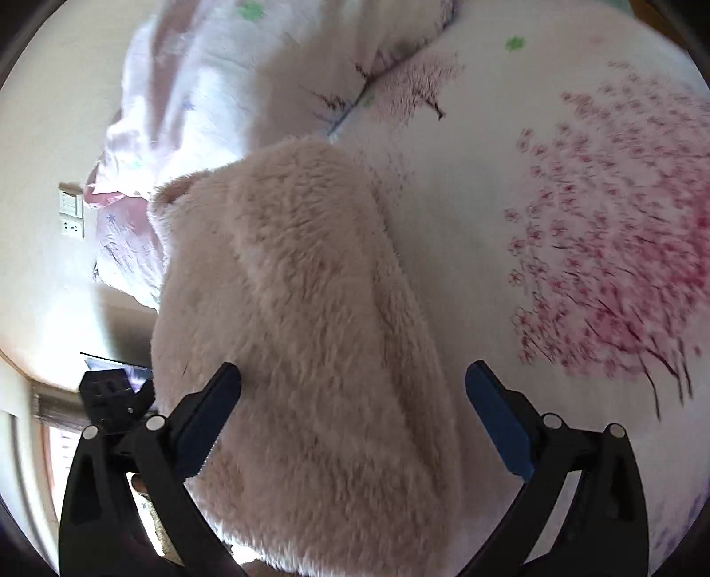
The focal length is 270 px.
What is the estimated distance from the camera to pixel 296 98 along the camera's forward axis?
240mm

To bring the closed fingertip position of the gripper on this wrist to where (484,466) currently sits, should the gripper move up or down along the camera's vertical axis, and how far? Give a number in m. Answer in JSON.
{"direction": "down", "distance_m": 0.056}

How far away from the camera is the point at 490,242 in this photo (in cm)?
13.6

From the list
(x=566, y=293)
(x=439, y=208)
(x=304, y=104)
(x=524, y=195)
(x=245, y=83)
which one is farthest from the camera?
(x=304, y=104)

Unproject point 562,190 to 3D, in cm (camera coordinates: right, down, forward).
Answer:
(10.8, -5.4, 10.4)

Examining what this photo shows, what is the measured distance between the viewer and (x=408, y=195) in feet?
0.627

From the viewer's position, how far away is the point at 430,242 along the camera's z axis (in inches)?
6.60

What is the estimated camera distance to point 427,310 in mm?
160

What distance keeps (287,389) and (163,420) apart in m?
0.051

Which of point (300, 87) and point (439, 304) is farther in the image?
point (300, 87)

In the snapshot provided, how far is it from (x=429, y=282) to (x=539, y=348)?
7.7 centimetres

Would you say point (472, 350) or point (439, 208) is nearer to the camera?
point (472, 350)

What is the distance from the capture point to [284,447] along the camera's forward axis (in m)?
0.095

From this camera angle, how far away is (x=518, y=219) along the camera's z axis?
0.408ft

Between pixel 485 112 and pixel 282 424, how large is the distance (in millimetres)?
223

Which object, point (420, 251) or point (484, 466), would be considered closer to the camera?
point (484, 466)

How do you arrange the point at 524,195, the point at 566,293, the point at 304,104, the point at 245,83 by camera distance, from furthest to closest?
the point at 304,104, the point at 245,83, the point at 524,195, the point at 566,293

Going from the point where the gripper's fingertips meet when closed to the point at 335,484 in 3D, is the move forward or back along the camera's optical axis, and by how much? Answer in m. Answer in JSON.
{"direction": "back", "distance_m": 0.041}

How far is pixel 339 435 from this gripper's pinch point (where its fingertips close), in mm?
39

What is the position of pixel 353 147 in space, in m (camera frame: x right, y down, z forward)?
(0.000, -0.155, 0.263)

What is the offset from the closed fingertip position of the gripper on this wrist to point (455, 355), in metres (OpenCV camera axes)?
(0.055, -0.002, 0.012)

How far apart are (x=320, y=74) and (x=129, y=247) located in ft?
1.675

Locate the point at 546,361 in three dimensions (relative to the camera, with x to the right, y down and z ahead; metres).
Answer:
(0.090, 0.032, 0.102)

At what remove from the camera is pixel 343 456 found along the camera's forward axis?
3.69 inches

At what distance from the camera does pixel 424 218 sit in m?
0.175

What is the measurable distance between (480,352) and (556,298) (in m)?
0.049

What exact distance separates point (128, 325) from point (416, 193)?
1.158 meters
